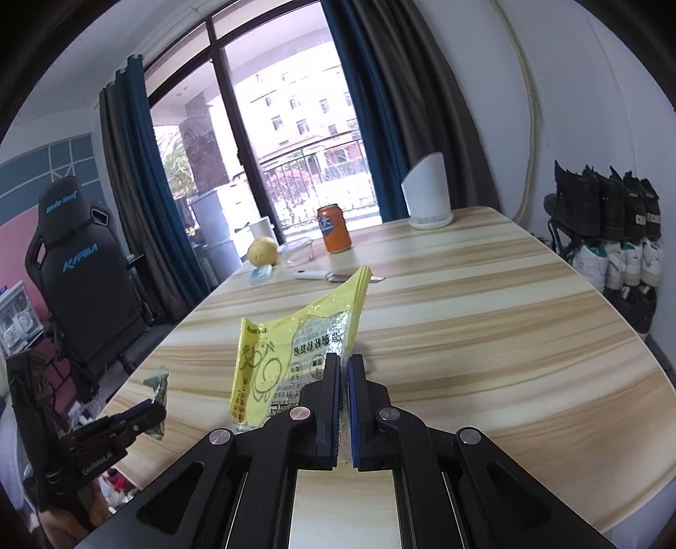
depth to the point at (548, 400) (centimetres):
14.9
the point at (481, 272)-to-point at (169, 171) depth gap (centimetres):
130.0
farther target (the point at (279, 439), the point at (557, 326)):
point at (557, 326)
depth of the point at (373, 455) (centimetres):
6.7
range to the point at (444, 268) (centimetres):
39.8
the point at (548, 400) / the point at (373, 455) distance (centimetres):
18.1
